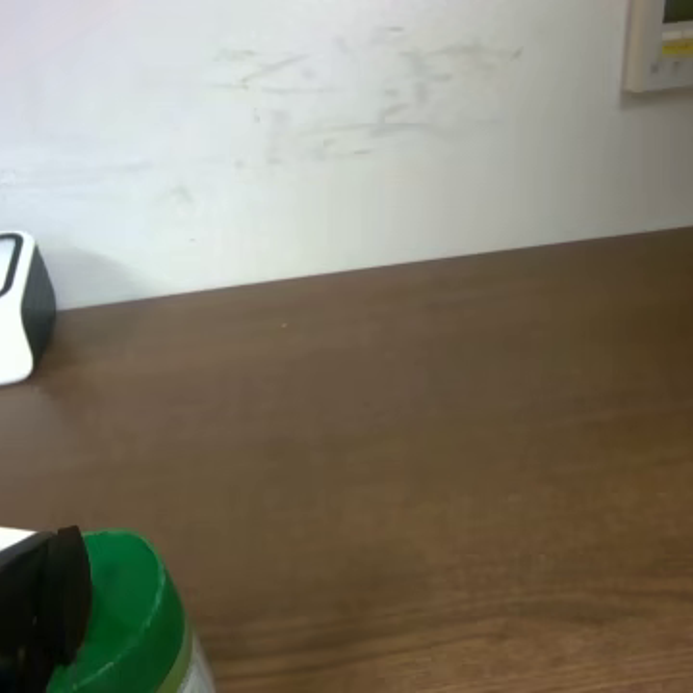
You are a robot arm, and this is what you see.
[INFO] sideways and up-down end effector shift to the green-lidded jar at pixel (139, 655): 7.3 cm left / 9.3 cm down
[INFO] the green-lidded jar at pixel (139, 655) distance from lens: 18.9 cm
